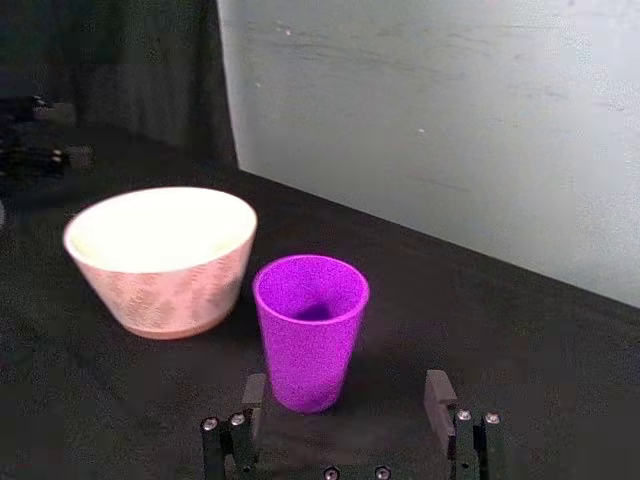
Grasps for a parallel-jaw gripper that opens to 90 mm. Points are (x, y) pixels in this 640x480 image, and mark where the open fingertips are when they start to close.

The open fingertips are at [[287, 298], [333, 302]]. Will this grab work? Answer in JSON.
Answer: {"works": false, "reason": "too_narrow"}

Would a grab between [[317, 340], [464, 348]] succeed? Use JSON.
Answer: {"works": false, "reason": "slips"}

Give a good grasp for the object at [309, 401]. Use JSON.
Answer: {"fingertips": [[237, 316], [378, 326]]}

